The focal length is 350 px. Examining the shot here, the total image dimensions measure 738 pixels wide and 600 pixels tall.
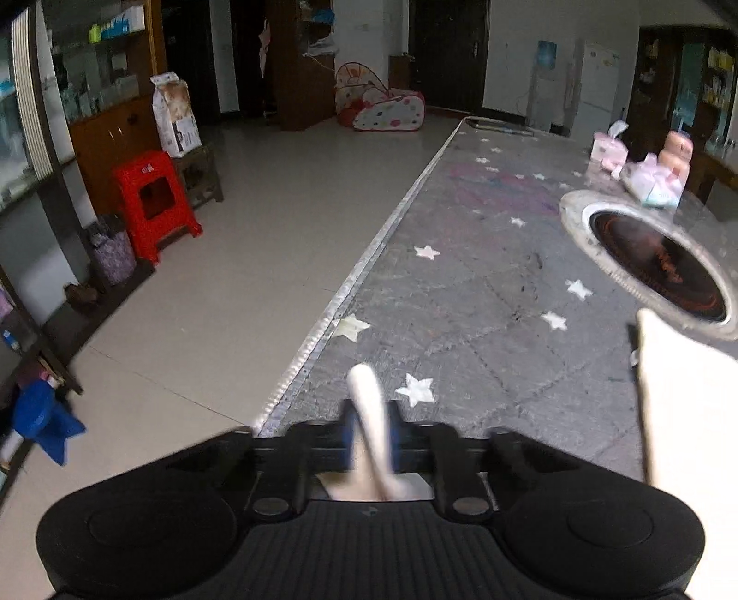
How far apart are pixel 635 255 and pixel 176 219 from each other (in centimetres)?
175.7

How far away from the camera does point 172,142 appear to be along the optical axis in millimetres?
1381

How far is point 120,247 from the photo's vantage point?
1146 mm

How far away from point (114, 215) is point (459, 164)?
151.9 cm

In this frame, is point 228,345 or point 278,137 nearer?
point 228,345

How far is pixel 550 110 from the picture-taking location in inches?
127.79

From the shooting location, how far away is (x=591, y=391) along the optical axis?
18.7 centimetres

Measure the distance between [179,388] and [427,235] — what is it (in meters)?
0.942

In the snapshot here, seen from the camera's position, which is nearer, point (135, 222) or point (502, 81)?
point (135, 222)

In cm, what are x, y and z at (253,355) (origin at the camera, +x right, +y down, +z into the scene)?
(-37.3, 9.6, 103.6)

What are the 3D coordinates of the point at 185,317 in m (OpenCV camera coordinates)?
(-0.702, -0.028, 1.157)

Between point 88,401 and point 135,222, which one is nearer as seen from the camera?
point 88,401

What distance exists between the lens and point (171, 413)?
2.852 feet

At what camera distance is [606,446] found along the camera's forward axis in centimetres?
15.8

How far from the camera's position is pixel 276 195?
73.59 inches

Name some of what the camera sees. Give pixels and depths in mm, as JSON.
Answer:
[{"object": "red stool", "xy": [155, 203], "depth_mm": 1340}]

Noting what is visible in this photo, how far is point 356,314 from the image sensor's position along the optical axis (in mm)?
236

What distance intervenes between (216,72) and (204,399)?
14.373 ft
